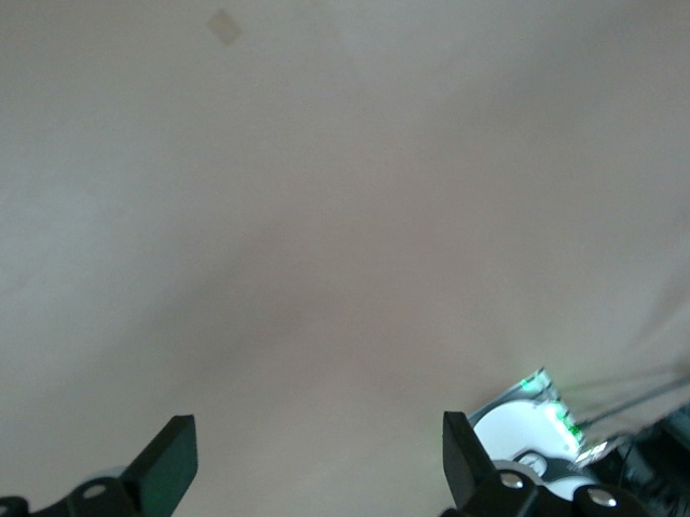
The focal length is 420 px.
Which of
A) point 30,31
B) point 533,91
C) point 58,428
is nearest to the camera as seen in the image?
point 30,31

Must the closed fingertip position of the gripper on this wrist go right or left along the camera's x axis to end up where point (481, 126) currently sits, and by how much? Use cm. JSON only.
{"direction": "right", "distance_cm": 17.5}

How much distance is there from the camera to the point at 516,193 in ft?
1.82

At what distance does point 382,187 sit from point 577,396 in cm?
51.3

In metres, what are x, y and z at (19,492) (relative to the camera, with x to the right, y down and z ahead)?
(-0.471, 0.330, 0.598)

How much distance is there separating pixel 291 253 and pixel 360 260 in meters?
0.09

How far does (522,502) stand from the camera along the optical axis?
0.312ft

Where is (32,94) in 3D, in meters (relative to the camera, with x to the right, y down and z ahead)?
(-0.326, -0.175, 0.428)

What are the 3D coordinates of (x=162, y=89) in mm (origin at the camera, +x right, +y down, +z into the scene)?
(-200, -186, 445)

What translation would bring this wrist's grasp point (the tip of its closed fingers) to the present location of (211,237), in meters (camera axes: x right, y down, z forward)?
(-0.157, -0.094, 0.347)

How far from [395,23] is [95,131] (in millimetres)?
348

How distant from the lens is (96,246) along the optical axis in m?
0.49

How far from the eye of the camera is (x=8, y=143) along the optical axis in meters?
0.44

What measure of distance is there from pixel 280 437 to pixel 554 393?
18.02 inches

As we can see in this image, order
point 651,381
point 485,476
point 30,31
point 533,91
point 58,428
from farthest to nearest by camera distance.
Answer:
point 651,381 > point 58,428 > point 533,91 > point 30,31 > point 485,476

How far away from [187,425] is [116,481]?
3.5 cm

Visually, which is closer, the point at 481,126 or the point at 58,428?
the point at 481,126

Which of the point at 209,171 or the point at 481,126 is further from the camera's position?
the point at 481,126

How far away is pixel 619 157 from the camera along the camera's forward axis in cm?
56.0

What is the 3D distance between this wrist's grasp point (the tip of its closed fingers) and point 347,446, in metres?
0.55

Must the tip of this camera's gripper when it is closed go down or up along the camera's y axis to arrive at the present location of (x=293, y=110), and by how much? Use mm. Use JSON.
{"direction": "up", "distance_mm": 236}

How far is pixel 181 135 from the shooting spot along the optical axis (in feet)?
1.52

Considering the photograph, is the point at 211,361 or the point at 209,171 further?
the point at 211,361

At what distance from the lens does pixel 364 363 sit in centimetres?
61.5

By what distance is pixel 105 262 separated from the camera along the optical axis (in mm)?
502

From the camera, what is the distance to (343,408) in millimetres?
639

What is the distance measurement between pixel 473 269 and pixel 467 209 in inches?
3.53
